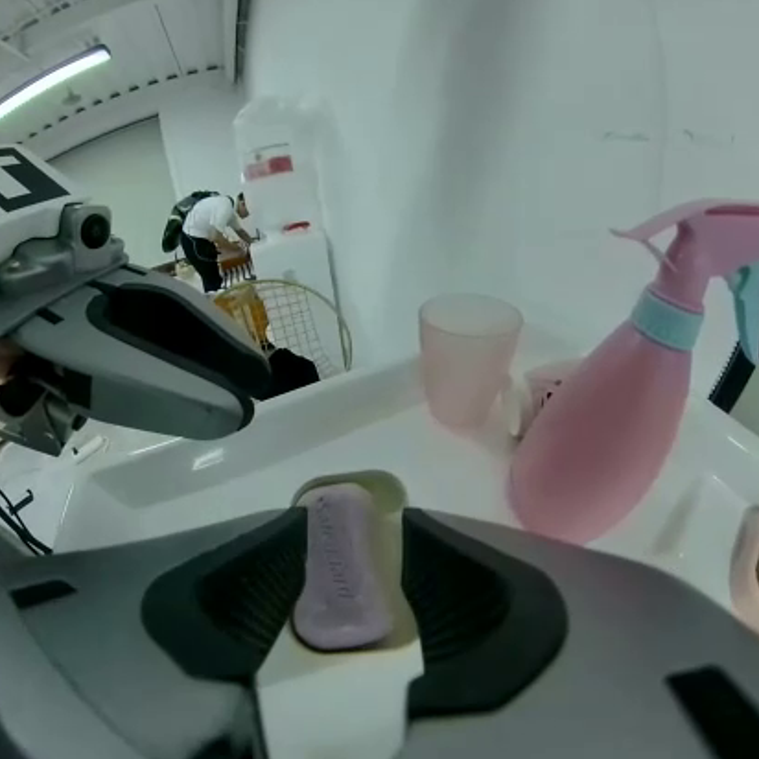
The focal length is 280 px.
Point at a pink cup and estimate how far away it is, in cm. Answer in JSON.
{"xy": [455, 365], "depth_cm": 18.9}
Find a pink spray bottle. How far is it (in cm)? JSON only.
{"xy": [595, 448], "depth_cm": 10.3}
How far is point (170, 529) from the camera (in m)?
0.179
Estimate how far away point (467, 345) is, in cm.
17.3
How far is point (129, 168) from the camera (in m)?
2.399
